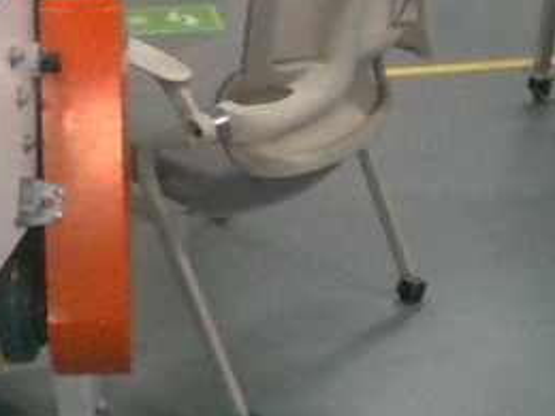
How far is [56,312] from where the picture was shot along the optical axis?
88.1 cm

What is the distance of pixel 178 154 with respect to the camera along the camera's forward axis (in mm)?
1301

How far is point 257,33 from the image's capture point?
1110mm

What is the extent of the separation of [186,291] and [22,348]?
1.517 ft

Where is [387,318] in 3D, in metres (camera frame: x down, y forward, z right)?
(0.221, 1.714, 0.217)

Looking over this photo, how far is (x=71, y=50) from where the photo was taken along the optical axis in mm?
880

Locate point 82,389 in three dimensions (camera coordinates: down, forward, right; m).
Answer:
(0.250, 1.180, -0.267)

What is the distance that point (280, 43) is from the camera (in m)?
1.137

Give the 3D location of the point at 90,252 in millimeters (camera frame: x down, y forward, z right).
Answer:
(47, 886, -192)

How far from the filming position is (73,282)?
0.884m

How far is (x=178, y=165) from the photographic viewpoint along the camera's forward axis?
1298 mm

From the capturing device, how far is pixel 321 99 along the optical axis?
1.183 m

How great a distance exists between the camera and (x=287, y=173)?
128.1 cm
